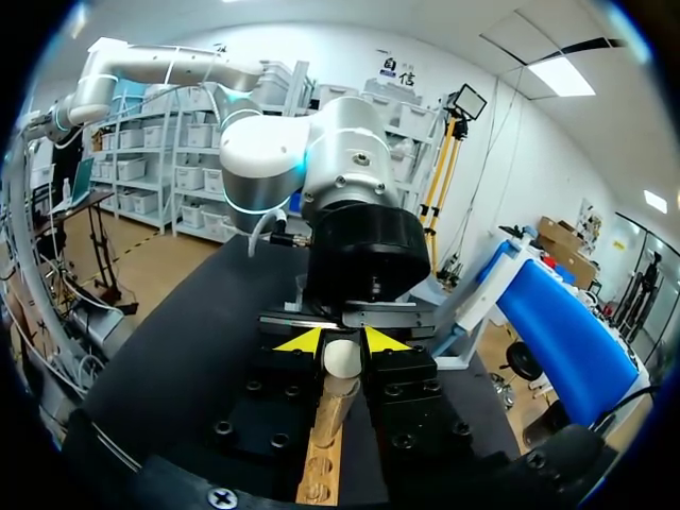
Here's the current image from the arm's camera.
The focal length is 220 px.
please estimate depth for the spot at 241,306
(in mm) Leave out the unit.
410
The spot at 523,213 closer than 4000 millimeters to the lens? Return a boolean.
true
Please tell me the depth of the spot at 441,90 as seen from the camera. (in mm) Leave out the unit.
1774
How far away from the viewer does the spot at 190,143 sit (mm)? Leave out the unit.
1626
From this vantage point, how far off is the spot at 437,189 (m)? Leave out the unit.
2.141
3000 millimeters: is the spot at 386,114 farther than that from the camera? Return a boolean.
false
